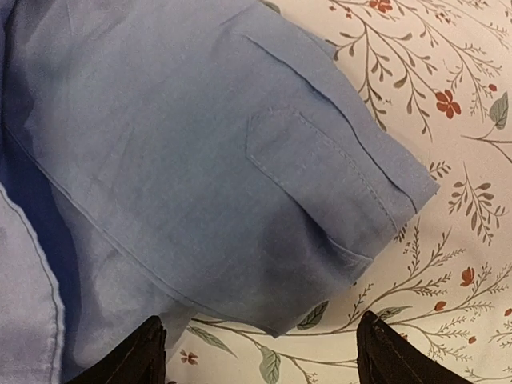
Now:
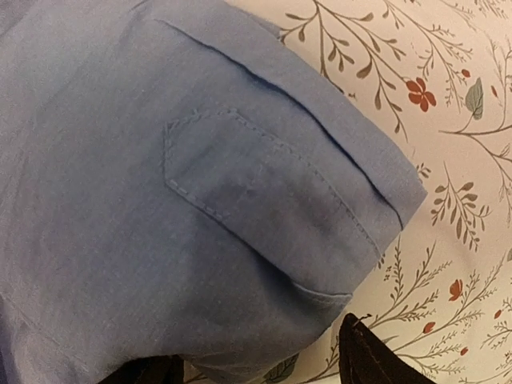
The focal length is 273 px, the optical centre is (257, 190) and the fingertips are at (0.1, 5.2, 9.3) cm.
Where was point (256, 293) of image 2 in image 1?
[301, 240]
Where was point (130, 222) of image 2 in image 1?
[219, 181]
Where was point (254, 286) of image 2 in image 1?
[300, 234]
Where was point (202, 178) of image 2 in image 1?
[272, 156]
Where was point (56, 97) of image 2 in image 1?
[159, 85]
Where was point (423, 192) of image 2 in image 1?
[434, 187]
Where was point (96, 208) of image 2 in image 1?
[192, 169]
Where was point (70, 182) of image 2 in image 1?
[171, 149]
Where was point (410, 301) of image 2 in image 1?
[425, 276]
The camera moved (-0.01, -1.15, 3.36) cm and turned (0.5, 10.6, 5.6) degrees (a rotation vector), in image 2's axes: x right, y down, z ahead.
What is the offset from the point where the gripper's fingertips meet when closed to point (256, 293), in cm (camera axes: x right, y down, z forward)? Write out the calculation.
Match in image 1: (301, 240)
Lens distortion: too large to triangulate
Depth ≈ 8.8 cm
Right of the camera ≈ 0.0 cm
Down from the camera ≈ 3.5 cm
Offset = (right, down, depth) - fingertips = (0.0, 3.5, 8.8) - (0.1, 5.2, 9.3) = (-0.1, -1.7, -0.5) cm
Between the fingers? maybe
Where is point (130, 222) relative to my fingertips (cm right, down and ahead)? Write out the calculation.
Match in image 1: (219, 181)
Lens distortion: too large to triangulate
Depth ≈ 8.5 cm
Right of the camera ≈ -4.3 cm
Down from the camera ≈ 1.1 cm
Offset = (right, down, depth) - fingertips = (-4.3, 1.1, 8.5) - (0.1, 5.2, 9.3) = (-4.4, -4.1, -0.8) cm
Between the fingers? no
